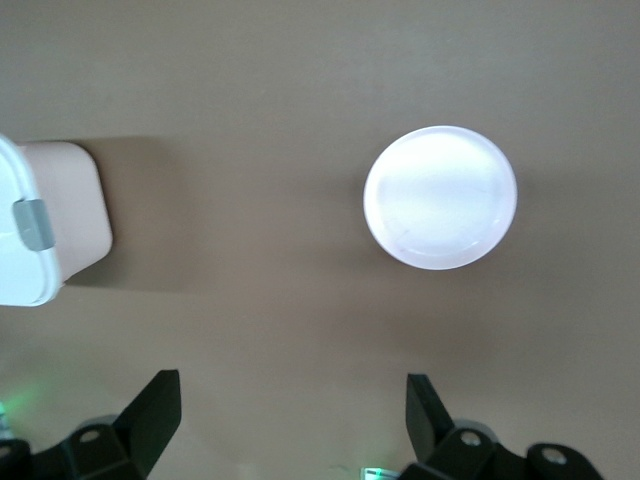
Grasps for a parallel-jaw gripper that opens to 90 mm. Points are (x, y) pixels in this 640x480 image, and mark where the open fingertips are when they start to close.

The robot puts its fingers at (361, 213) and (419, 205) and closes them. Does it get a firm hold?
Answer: Yes

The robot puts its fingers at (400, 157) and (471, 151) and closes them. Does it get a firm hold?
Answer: No

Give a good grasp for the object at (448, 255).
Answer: [[429, 188], [440, 119]]

